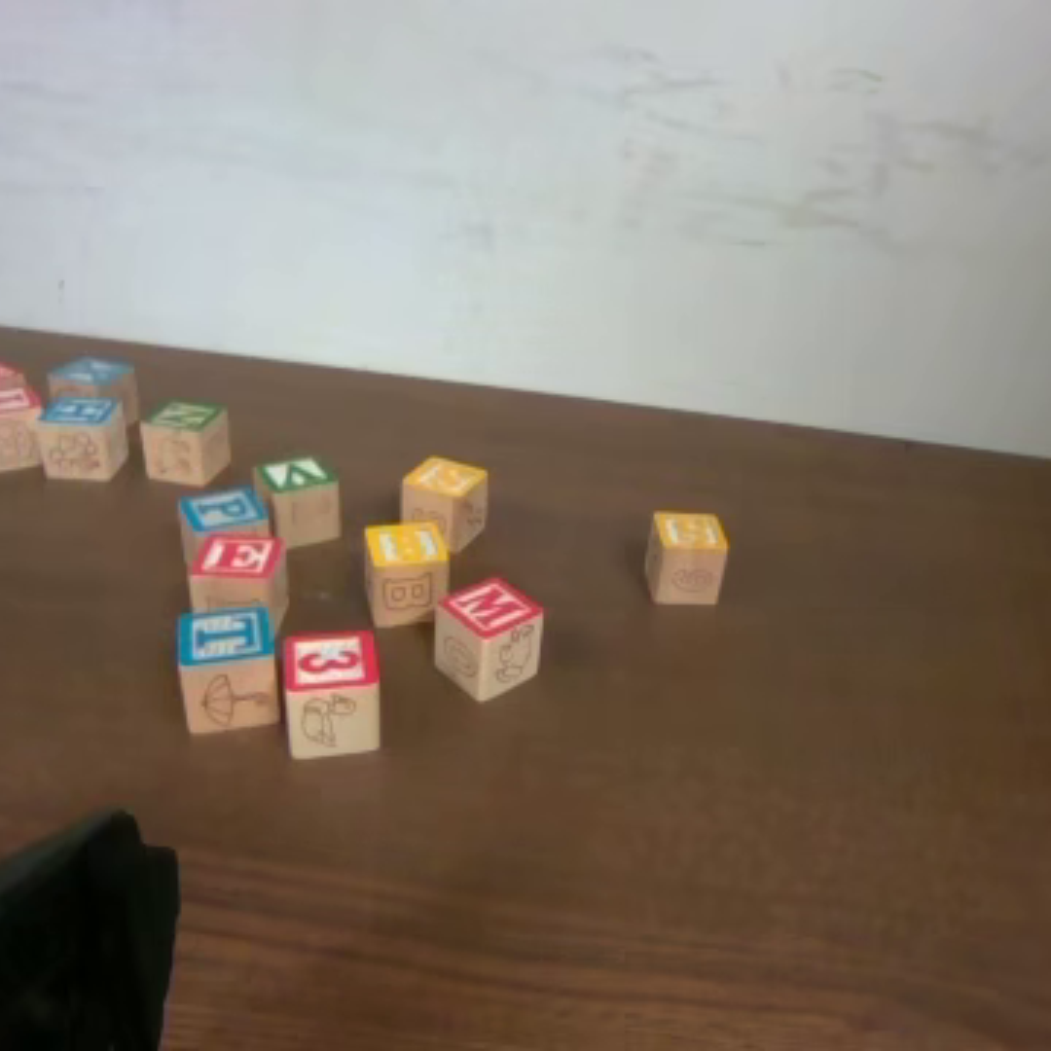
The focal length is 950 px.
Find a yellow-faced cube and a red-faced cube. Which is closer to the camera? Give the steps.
Yellow-faced cube: pixel (687, 559), depth ≈ 42.2 cm
Red-faced cube: pixel (237, 570), depth ≈ 36.4 cm
Comparison: 36.4 < 42.2
Closer: red-faced cube
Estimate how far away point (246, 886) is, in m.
0.280
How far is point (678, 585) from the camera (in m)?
0.430
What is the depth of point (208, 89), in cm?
53.4
